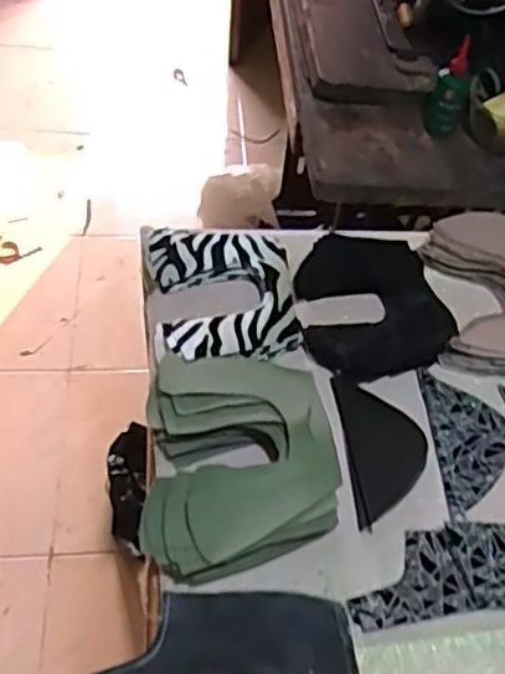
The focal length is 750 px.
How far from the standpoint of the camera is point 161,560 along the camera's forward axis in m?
0.534

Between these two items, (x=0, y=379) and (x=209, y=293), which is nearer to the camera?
(x=209, y=293)

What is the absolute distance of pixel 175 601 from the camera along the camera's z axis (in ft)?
1.717

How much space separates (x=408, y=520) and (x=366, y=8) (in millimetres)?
778

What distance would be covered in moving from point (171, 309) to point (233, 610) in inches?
12.09

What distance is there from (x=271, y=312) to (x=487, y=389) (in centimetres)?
21.1

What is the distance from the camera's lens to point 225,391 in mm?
614

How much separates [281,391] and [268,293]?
0.417ft

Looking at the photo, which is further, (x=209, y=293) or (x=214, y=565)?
(x=209, y=293)

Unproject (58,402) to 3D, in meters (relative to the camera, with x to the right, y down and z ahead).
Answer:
(-0.378, 0.130, 1.497)

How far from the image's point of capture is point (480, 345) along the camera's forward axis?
68.7cm

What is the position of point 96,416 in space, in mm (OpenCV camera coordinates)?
(-304, 156, 1484)

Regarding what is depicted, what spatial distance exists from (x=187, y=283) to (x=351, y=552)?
301 mm

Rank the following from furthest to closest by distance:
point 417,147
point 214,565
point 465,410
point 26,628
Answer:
point 26,628 > point 417,147 > point 465,410 > point 214,565

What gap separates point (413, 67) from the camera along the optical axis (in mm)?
1003

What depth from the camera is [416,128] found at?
898 millimetres

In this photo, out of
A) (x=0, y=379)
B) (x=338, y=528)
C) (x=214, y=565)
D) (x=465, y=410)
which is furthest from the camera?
(x=0, y=379)

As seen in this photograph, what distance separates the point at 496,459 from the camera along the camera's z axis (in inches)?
24.64

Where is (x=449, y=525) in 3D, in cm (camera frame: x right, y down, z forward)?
(15.7, 15.0, 57.9)

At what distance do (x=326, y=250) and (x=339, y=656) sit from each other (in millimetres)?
389

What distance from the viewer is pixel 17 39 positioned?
7.634 ft

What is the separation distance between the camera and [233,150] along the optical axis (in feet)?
6.759

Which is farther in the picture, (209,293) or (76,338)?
(76,338)
